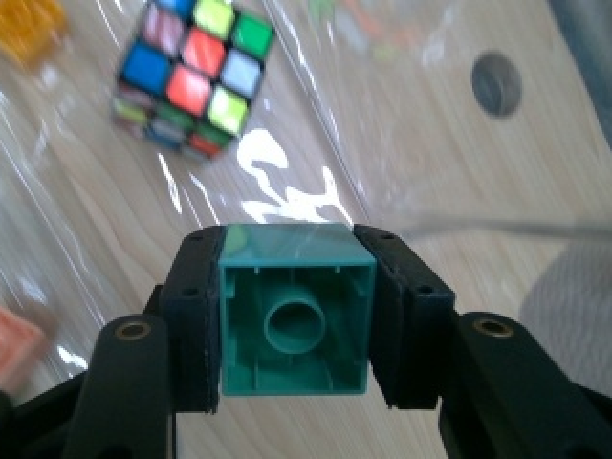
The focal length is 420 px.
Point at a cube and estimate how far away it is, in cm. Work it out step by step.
Pixel: (194, 65)
Opposite edges: (131, 49), (253, 98)
Span in the image = √((253 − 131)² + (98 − 49)²) = 131 px
Actual span ≈ 5.3 cm
Distance = focal length × actual span ÷ span in the image = 420 × 5.3 ÷ 131 = 17.0 cm
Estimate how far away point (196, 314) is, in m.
0.072
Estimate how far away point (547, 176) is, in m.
0.314
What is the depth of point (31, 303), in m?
0.199
